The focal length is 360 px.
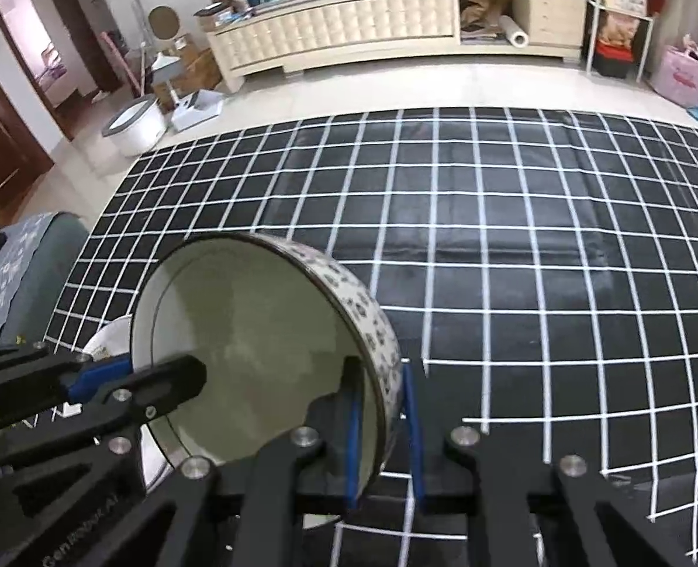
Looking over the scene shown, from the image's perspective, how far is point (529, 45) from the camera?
1157 mm

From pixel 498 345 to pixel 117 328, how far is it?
359mm

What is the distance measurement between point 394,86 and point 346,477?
57.33 inches

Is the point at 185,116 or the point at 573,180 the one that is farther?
the point at 185,116

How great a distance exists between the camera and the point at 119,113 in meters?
1.43

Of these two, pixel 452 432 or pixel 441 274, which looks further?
pixel 441 274

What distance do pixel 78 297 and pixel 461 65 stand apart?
5.085 ft

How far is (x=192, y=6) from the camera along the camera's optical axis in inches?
53.86

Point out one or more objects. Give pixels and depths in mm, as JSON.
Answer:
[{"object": "bowl", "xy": [257, 339], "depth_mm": 145}, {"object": "pale tiled floor", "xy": [380, 88], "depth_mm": 1268}, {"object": "long cream cabinet", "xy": [345, 24], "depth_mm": 1219}, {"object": "white grid", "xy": [556, 258], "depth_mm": 294}]

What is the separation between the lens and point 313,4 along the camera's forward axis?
1133 millimetres

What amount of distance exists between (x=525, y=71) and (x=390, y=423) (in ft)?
5.27

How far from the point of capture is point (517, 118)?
0.40m

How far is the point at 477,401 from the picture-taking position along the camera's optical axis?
0.814 feet

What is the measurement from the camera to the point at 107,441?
0.252ft

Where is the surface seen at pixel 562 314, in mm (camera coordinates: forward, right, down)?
(265, 181, 27)

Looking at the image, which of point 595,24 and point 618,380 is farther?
point 595,24

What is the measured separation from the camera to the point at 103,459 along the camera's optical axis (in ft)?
0.23

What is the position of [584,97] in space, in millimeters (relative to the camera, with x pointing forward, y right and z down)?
(1044, 915, -740)
